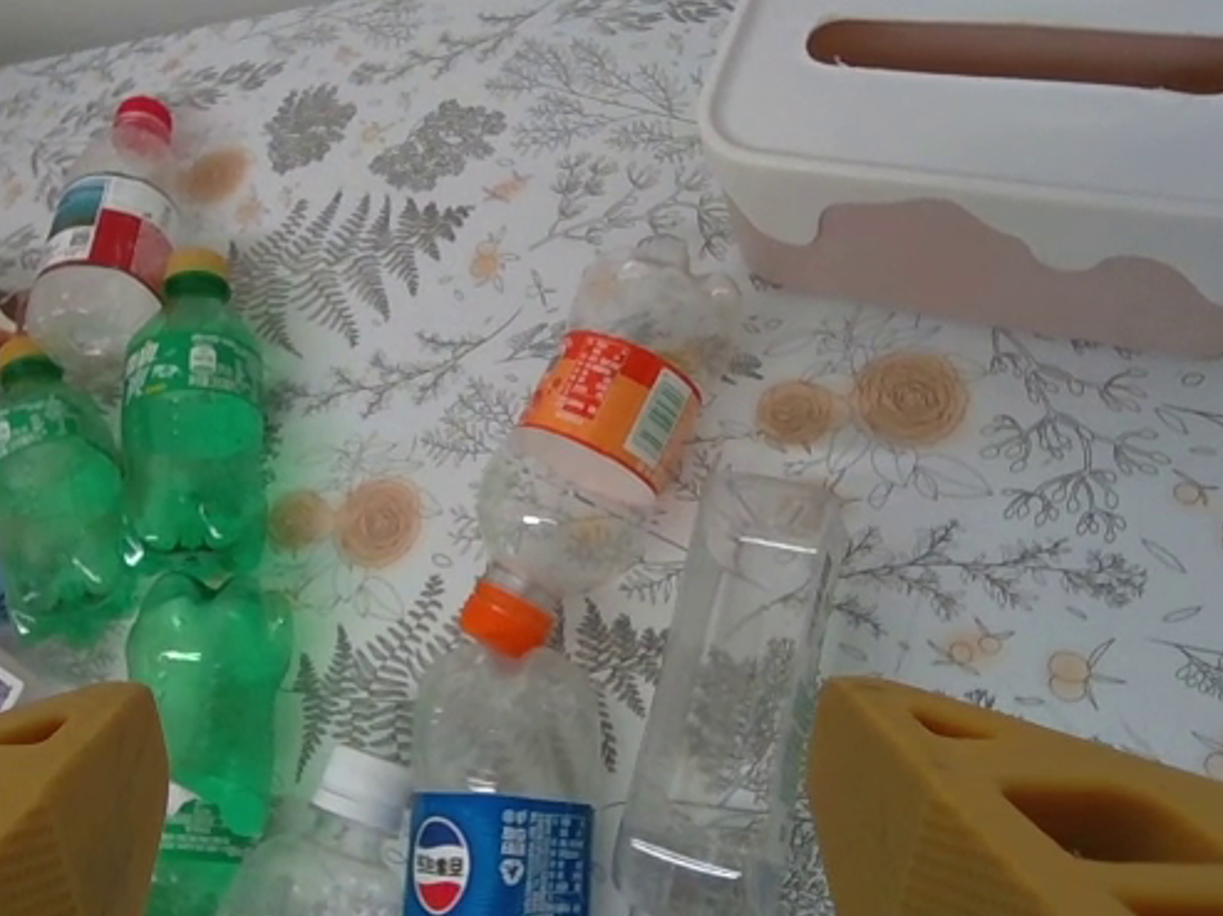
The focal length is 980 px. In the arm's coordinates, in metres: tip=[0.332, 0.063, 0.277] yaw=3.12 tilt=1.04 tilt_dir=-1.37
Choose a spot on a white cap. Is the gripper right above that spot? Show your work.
White cap: at (365, 790)
Spot straight below the gripper: (763, 876)
Offset right in the picture ≈ -0.125 m
Offset up in the picture ≈ 0.029 m
Picture right, in the arm's axes = (cos(yaw), sin(yaw)) = (cos(3.12), sin(3.12)) = (-1.000, 0.022)
Picture up, in the arm's axes = (-sin(yaw), cos(yaw)) = (-0.022, -1.000)
Move = offset right × picture right + offset up × picture up = -0.125 × (-1.000, 0.022) + 0.029 × (-0.022, -1.000) = (0.124, -0.032) m
New position = tip + move = (0.332, 0.063) + (0.124, -0.032) = (0.456, 0.031) m
Length of the move = √(0.124² + (-0.032)²) = 0.128 m
Lined up (within 0.02 m)? 0.128 ≥ 0.02, so no
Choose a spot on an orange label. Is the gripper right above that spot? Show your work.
Orange label: at (613, 398)
Spot straight below the gripper: (763, 876)
Offset right in the picture ≈ -0.027 m
Offset up in the picture ≈ 0.148 m
Picture right, in the arm's axes = (cos(yaw), sin(yaw)) = (cos(3.12), sin(3.12)) = (-1.000, 0.022)
Picture up, in the arm's axes = (-sin(yaw), cos(yaw)) = (-0.022, -1.000)
Move = offset right × picture right + offset up × picture up = -0.027 × (-1.000, 0.022) + 0.148 × (-0.022, -1.000) = (0.024, -0.149) m
New position = tip + move = (0.332, 0.063) + (0.024, -0.149) = (0.356, -0.086) m
Length of the move = √(0.024² + (-0.149)²) = 0.151 m
Lined up (within 0.02 m)? 0.151 ≥ 0.02, so no
